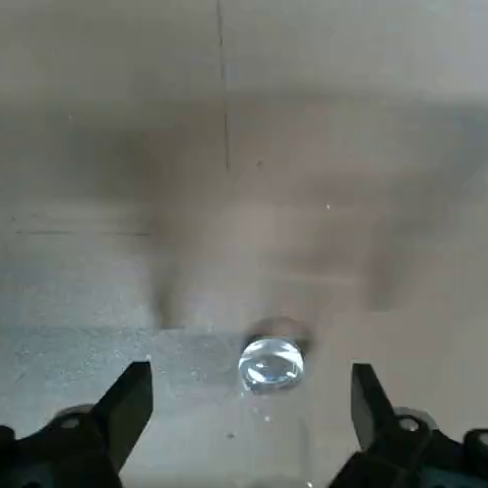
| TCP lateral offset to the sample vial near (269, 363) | 0.6 cm to the right |
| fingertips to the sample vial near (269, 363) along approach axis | 1.2 cm |
